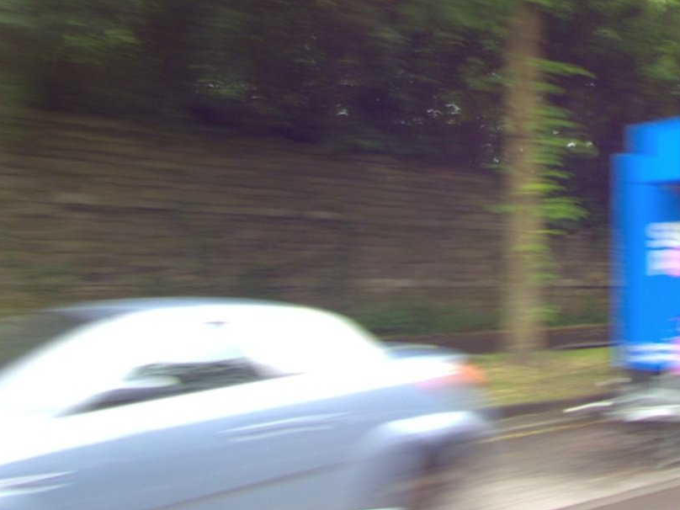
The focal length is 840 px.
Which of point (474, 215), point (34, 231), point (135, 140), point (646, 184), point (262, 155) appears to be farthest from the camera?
point (474, 215)

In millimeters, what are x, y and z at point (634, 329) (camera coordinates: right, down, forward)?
(2704, 655, 7358)

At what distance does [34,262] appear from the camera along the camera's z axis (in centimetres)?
1206

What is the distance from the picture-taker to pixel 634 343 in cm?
736

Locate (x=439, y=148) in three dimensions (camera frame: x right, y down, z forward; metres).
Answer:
(2.06, -2.10, 16.98)

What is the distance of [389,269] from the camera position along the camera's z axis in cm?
1508

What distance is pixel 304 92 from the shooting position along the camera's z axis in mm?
15442

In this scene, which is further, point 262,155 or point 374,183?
point 374,183

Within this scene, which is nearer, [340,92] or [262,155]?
[262,155]

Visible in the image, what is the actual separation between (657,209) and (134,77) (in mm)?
8639

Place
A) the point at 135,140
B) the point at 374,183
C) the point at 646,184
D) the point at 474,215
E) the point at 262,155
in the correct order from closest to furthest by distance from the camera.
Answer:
the point at 646,184 < the point at 135,140 < the point at 262,155 < the point at 374,183 < the point at 474,215

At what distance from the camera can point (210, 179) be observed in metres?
13.5

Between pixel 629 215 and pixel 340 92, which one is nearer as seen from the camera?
pixel 629 215

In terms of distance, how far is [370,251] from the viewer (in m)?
14.9

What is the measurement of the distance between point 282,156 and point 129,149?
2.50 meters

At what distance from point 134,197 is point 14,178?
159cm

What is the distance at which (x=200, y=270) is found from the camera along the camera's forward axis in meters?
13.2

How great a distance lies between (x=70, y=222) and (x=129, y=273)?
1034 mm

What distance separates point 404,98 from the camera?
15766 mm

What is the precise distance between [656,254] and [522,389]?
219cm

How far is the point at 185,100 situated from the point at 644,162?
8.30 m

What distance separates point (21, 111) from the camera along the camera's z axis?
40.0 feet

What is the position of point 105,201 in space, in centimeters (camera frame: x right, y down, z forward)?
(-330, -74, 1264)
